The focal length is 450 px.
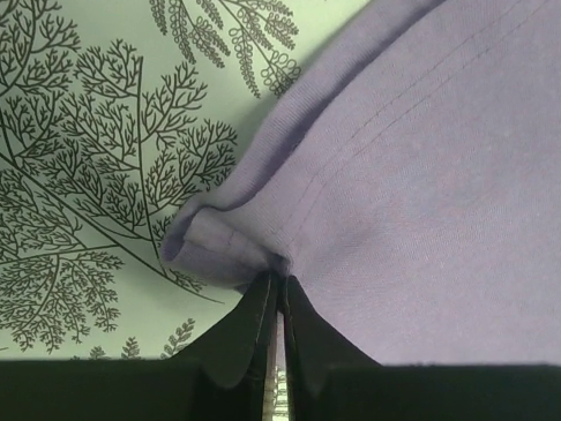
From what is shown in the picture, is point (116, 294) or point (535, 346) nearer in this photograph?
point (116, 294)

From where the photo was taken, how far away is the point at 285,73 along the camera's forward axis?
12.0 cm

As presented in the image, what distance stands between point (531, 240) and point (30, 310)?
0.563 ft

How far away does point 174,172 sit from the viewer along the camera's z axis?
12.7 centimetres

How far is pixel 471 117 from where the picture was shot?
0.442ft

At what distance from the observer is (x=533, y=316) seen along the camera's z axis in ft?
0.59

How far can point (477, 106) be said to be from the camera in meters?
0.13

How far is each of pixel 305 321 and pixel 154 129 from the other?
0.06m

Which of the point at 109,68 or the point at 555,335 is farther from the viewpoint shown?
the point at 555,335

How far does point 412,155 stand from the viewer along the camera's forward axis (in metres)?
0.14

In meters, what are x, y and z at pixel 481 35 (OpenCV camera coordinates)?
(0.055, -0.048, 0.124)

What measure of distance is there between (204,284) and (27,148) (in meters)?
0.07

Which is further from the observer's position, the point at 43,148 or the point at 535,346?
the point at 535,346

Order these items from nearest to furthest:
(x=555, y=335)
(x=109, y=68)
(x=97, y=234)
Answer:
(x=109, y=68) → (x=97, y=234) → (x=555, y=335)

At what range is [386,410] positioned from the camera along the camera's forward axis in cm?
3.1

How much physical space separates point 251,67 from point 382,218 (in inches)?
2.44

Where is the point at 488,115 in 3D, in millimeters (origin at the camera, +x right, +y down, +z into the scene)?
(62, -28, 136)

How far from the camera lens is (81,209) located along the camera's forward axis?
0.13 meters

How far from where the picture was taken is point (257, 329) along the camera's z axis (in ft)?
0.31

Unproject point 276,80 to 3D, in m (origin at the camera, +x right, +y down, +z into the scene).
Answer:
(-0.001, -0.034, 0.121)

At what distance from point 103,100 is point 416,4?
0.274 ft

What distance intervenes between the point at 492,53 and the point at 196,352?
0.11 meters

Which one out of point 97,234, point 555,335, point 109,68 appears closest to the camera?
point 109,68
